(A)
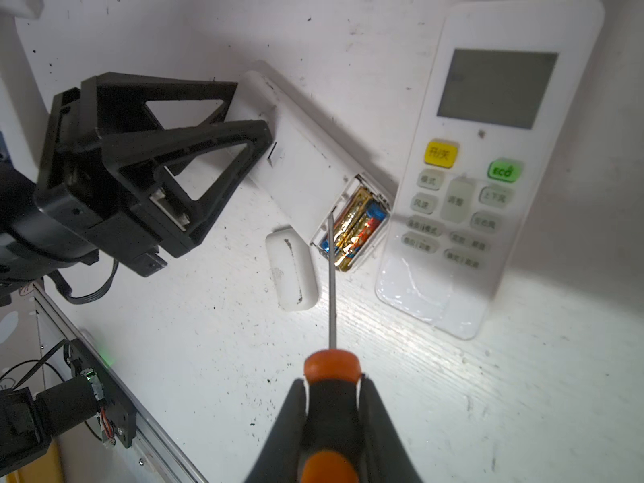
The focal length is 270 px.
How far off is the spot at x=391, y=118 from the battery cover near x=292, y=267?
10.5 centimetres
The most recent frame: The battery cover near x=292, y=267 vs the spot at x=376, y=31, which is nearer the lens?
the spot at x=376, y=31
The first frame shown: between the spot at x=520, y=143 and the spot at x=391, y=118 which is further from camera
the spot at x=391, y=118
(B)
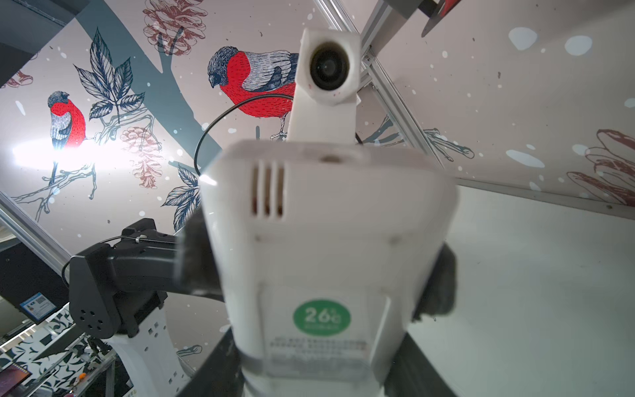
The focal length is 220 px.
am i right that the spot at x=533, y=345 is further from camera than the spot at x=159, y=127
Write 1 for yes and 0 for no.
0
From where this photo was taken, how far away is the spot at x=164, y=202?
67.5 centimetres
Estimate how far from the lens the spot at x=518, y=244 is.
34.6 centimetres
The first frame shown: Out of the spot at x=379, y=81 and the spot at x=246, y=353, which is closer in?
the spot at x=379, y=81
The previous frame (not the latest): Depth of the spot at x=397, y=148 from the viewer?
14.2 centimetres
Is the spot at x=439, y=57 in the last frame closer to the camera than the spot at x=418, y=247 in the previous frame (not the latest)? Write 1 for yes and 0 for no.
0
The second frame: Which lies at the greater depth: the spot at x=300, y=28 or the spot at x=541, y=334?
the spot at x=300, y=28
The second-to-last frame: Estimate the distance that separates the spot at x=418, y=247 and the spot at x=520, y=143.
5.6 centimetres
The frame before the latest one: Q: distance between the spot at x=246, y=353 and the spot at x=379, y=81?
22.0 centimetres
